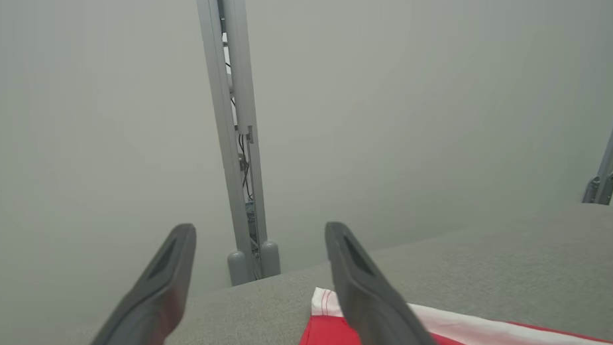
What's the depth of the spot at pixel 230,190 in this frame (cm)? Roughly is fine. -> roughly 61 cm
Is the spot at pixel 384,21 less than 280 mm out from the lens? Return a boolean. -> false
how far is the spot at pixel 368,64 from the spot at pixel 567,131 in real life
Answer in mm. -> roughly 573 mm
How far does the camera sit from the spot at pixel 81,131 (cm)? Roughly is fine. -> roughly 48 cm
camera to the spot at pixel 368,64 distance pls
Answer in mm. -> roughly 631 mm
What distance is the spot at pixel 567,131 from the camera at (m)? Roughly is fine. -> roughly 0.86 m
